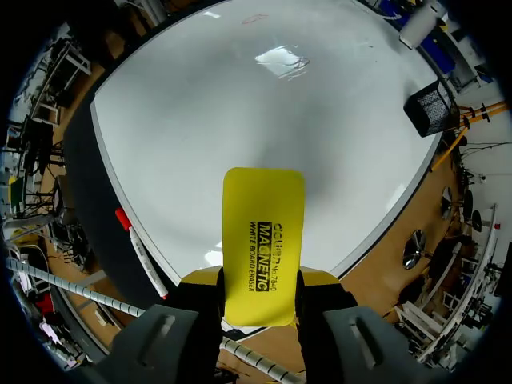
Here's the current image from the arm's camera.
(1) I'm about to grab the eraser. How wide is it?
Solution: 4.5 cm
